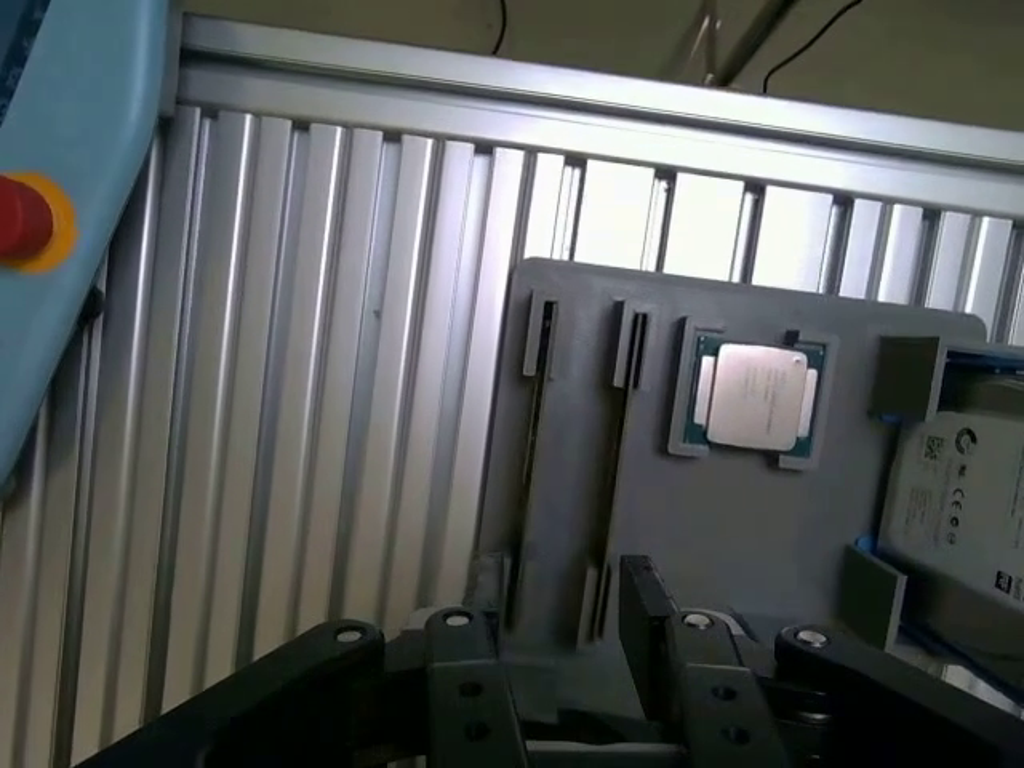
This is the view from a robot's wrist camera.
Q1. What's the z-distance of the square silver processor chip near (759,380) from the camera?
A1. 257 millimetres

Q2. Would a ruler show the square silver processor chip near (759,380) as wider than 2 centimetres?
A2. yep

